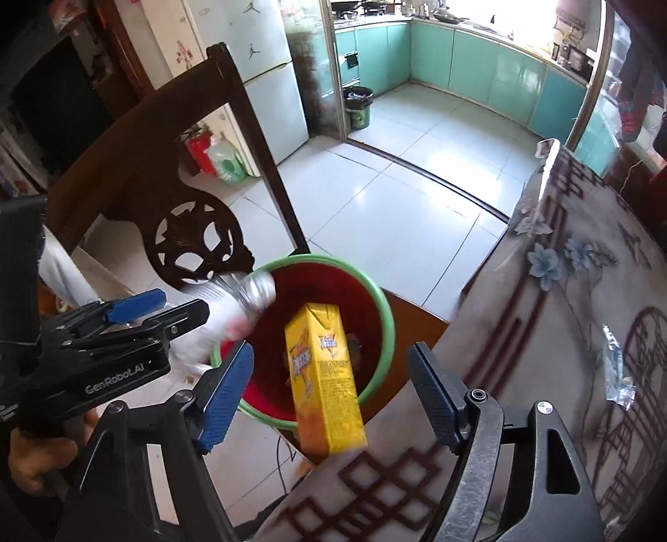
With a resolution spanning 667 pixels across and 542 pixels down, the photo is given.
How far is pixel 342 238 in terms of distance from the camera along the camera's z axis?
1209 mm

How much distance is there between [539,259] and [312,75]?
164.0 centimetres

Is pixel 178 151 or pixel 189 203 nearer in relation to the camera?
pixel 178 151

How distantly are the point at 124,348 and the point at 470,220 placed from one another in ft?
4.57

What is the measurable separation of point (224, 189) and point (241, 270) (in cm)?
128.8

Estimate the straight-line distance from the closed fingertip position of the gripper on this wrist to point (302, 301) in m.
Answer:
0.35

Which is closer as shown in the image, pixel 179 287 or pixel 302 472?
pixel 179 287

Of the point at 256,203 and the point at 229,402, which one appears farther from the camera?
the point at 256,203

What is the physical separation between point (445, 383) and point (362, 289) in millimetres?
269

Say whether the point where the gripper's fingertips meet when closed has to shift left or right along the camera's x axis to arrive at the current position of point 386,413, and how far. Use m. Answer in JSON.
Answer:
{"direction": "right", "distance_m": 0.054}

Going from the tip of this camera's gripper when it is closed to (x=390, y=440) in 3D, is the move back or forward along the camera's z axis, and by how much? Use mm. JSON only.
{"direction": "forward", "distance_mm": 57}

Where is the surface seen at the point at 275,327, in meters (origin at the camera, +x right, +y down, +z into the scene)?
(-0.103, 0.105, 0.480)

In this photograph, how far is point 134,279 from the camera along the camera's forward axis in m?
1.26

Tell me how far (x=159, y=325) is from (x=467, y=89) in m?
2.77

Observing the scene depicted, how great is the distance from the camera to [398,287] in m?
1.06

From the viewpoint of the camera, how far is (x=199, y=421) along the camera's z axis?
0.215 ft

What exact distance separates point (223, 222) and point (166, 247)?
110mm

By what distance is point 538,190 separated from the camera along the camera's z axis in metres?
0.30

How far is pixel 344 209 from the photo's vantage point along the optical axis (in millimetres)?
1290

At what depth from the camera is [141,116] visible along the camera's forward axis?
0.22 meters

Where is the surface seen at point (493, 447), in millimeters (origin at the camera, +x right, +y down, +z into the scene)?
(46, 49, 48)

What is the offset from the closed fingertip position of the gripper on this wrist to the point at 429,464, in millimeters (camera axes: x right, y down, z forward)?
(88, 132, 38)

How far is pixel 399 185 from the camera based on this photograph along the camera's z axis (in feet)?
4.35

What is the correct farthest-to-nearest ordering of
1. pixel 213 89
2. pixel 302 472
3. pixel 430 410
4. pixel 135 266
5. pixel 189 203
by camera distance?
pixel 135 266 > pixel 302 472 > pixel 189 203 > pixel 213 89 > pixel 430 410

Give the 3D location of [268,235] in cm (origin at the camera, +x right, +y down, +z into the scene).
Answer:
(-31.2, -19.6, 129.1)

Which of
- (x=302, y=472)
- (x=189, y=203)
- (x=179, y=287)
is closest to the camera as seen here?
(x=189, y=203)

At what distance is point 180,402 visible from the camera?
0.07m
